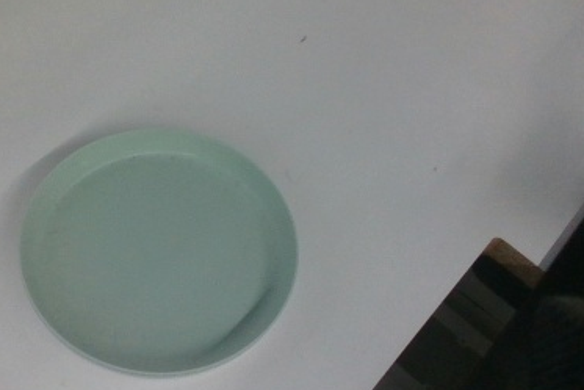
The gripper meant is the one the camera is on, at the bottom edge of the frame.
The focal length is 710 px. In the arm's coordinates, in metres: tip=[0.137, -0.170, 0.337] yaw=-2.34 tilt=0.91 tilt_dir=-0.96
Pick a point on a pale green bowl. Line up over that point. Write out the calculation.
Pale green bowl: pixel (158, 249)
Going straight down, the gripper lands: below the picture
Gap right in the picture ≈ 0.027 m
Gap up in the picture ≈ 0.185 m
Picture right, in the arm's axes = (cos(yaw), sin(yaw)) = (cos(-2.34), sin(-2.34)) = (-0.696, -0.718)
Picture up, in the arm's axes = (-sin(yaw), cos(yaw)) = (0.718, -0.696)
Move = gap right × picture right + gap up × picture up = 0.027 × (-0.696, -0.718) + 0.185 × (0.718, -0.696) = (0.114, -0.148) m
Target = tip + move = (0.137, -0.170) + (0.114, -0.148) = (0.251, -0.318) m
Distance to move = √(0.114² + (-0.148)²) = 0.187 m
Already lined up (within 0.02 m)? 0.187 ≥ 0.02, so no
